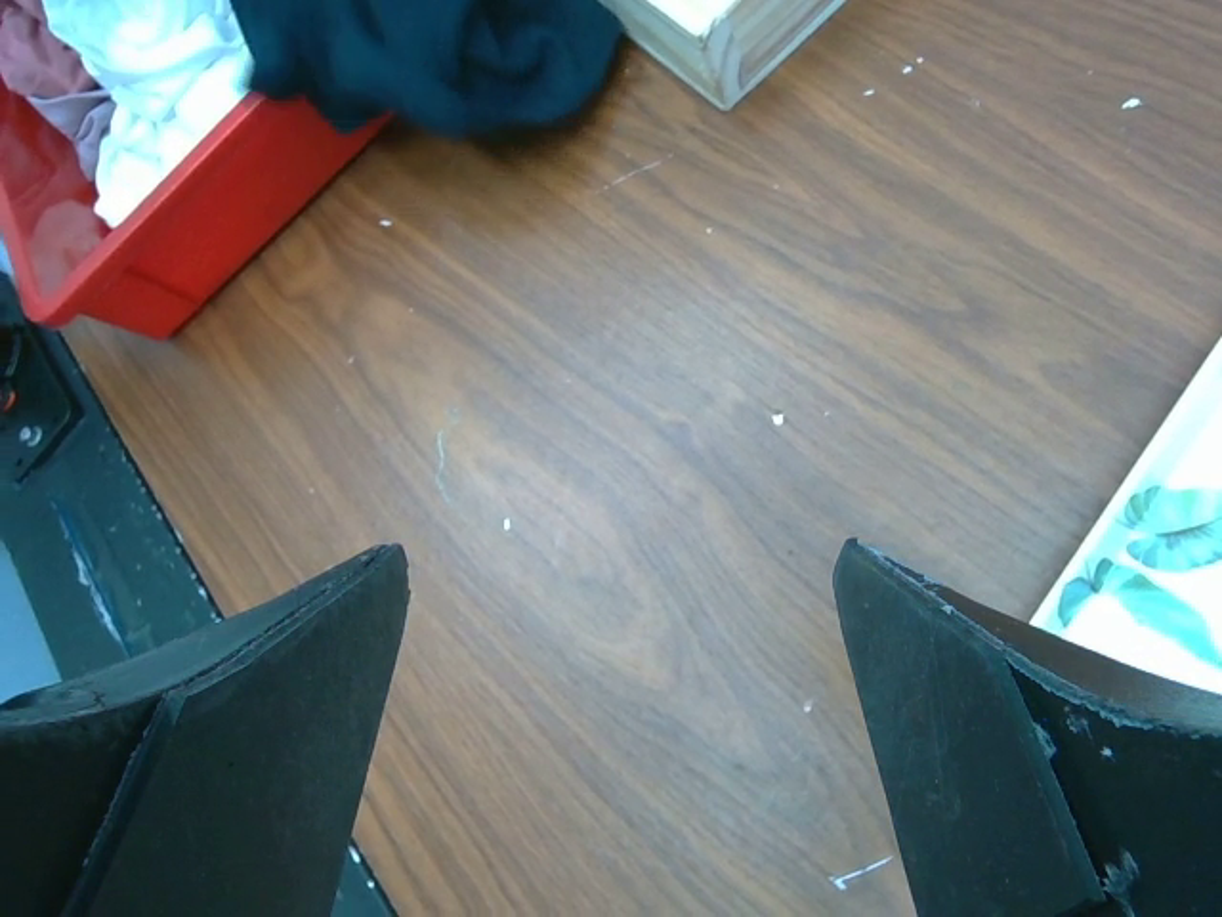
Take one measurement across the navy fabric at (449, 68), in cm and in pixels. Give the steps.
Real size: about 17.6 cm
Edge pixels: (254, 68), (608, 68)
Size in the image = 608 - 254 = 354 px
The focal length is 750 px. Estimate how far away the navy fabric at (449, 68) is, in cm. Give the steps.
Distance = focal length * real size / size in the image = 750 * 17.6 / 354 = 37.3 cm
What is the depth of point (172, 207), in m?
0.420
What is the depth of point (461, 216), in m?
0.432
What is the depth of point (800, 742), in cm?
29.6
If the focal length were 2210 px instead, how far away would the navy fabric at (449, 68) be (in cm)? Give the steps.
Distance = focal length * real size / size in the image = 2210 * 17.6 / 354 = 109.9 cm
